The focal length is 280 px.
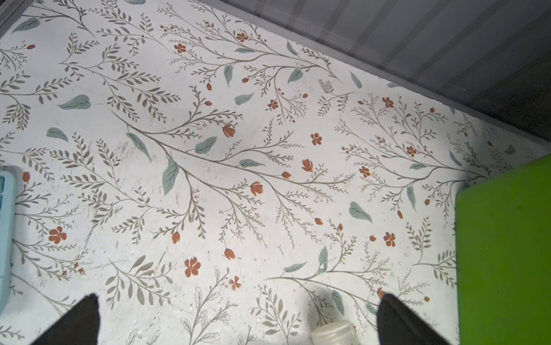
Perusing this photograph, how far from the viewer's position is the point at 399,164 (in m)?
0.411

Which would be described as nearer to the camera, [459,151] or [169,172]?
[169,172]

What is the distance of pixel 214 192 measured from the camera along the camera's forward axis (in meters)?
0.305

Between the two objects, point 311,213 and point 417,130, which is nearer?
point 311,213

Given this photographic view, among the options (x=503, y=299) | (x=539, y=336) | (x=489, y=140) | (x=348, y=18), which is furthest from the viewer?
(x=489, y=140)

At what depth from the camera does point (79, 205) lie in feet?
0.826

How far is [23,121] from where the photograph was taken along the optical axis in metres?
0.254

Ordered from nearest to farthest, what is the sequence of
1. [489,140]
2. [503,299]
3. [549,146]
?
1. [503,299]
2. [489,140]
3. [549,146]

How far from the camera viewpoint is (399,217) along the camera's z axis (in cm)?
38.2

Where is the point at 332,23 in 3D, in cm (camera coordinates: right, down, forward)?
(8.6, -21.8, 44.0)

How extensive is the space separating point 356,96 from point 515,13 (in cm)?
20.8

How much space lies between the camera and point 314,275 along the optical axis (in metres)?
0.317

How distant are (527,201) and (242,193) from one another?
0.978 ft

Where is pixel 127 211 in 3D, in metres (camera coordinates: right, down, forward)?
(-0.149, 0.037, 0.266)

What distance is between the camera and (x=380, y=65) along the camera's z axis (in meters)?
0.495

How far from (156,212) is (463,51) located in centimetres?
48.0

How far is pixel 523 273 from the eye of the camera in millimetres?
317

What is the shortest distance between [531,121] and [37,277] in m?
0.739

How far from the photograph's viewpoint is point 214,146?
32.3 centimetres

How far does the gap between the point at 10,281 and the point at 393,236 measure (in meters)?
0.392

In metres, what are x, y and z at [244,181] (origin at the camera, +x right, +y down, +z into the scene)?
(-0.038, 0.010, 0.322)

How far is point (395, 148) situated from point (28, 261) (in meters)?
0.442

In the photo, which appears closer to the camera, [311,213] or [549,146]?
[311,213]
